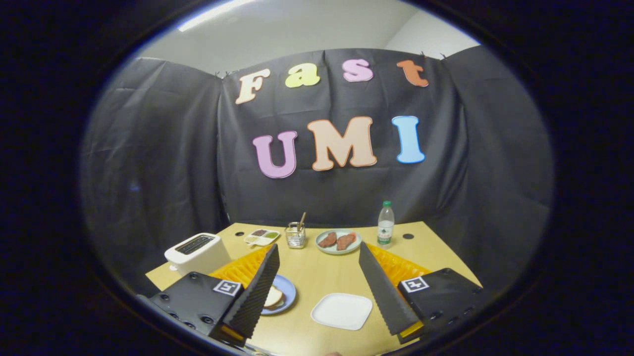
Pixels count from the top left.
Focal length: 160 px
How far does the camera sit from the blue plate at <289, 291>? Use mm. 363 millimetres.
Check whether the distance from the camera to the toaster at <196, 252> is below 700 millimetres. Yes.
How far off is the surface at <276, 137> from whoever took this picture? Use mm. 891 millimetres.
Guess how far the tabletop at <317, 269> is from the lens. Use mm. 502 millimetres.
